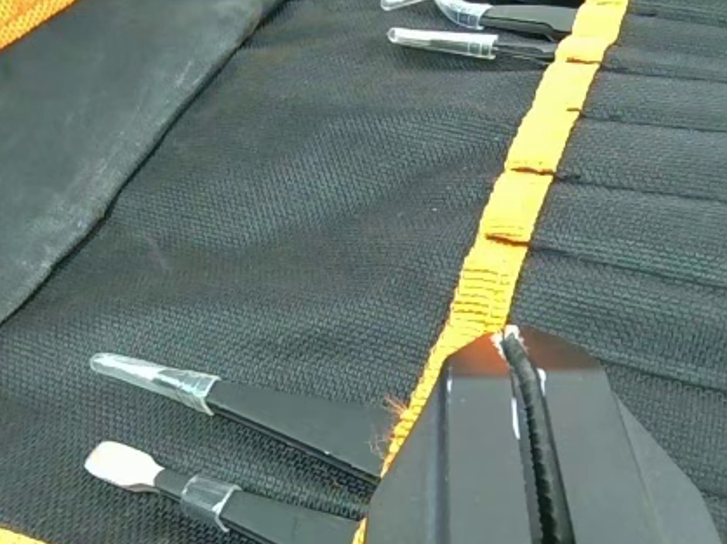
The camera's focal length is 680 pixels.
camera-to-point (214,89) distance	19 centimetres.
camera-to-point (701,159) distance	12 centimetres.
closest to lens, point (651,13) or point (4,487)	Point (4,487).
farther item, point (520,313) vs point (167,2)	Point (167,2).
